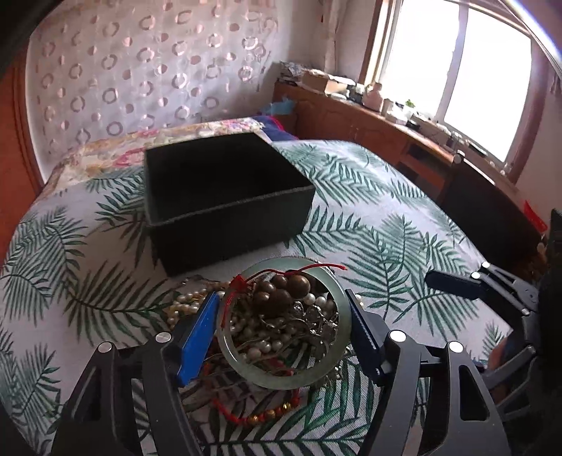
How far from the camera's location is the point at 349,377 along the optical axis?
0.121 m

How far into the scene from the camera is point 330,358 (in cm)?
9.0

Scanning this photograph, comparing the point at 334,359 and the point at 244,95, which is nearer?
the point at 334,359

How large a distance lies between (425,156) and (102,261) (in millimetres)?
1362

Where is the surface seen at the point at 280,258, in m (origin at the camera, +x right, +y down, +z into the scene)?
(0.000, 0.011, 0.119)

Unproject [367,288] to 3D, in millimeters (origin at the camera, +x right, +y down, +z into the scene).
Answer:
(76, 43, 176)

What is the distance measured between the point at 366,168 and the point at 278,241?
249 mm

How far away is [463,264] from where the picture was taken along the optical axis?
0.220 metres

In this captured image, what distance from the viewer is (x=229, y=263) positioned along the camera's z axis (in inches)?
6.76

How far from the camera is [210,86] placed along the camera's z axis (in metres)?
1.518

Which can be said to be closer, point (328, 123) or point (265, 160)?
point (265, 160)

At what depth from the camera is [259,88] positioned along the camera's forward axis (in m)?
1.740

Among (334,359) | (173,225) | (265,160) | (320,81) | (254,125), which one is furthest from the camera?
(320,81)

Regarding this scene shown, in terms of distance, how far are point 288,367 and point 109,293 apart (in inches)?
5.84

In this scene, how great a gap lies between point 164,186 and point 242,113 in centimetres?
204.5

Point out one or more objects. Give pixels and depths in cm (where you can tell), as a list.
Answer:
- pale green jade bangle (327, 291)
- open black box (225, 196): 22.2 cm

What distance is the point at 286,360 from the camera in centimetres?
12.6

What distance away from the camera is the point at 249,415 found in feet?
0.316
